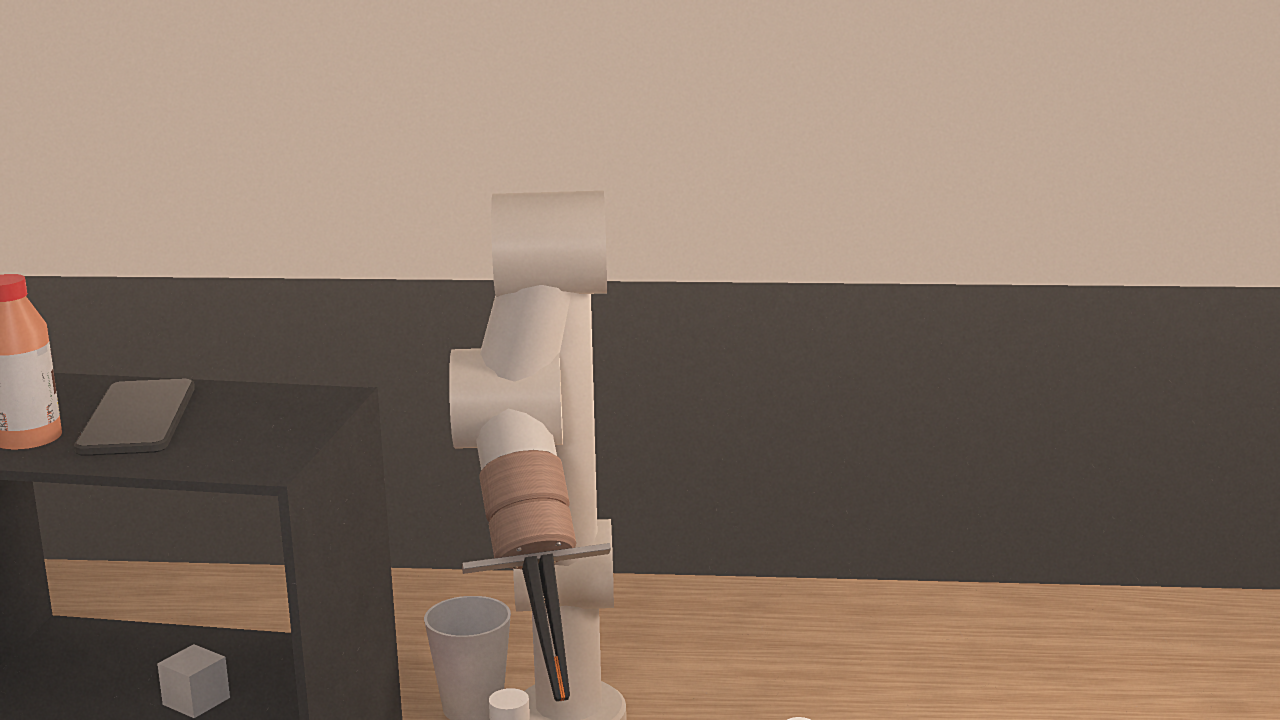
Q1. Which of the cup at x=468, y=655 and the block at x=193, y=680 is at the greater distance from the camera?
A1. The cup

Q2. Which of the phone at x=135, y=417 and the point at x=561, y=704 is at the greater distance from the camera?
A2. The point at x=561, y=704

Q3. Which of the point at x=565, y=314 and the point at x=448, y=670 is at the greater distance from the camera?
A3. The point at x=448, y=670

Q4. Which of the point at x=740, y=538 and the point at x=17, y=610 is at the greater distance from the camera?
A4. The point at x=740, y=538

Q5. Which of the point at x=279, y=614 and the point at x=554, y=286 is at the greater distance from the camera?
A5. The point at x=279, y=614

